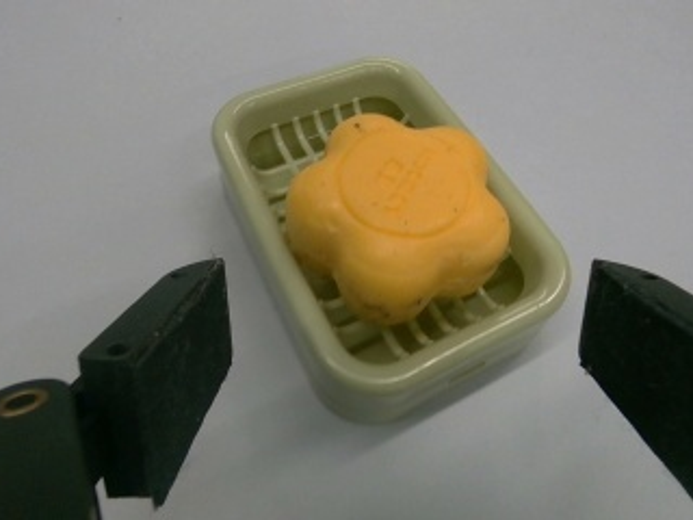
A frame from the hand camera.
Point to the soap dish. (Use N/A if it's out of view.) column 535, row 293
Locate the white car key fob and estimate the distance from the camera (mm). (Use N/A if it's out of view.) N/A
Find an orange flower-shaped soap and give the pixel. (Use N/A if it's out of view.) column 399, row 211
